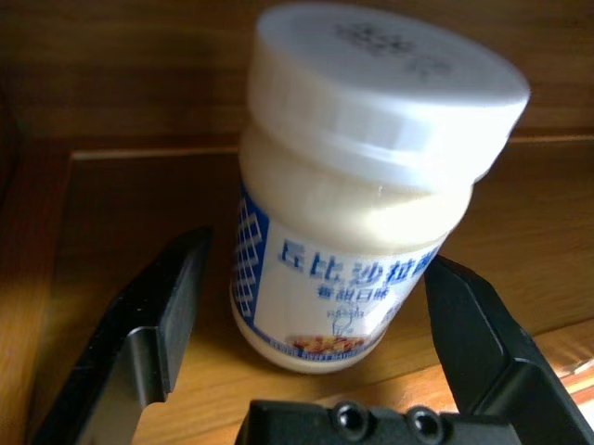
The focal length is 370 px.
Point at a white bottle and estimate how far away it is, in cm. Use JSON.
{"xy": [329, 222], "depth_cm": 7.4}
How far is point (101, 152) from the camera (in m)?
0.189
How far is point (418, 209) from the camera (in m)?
0.073
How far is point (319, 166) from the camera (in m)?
0.067
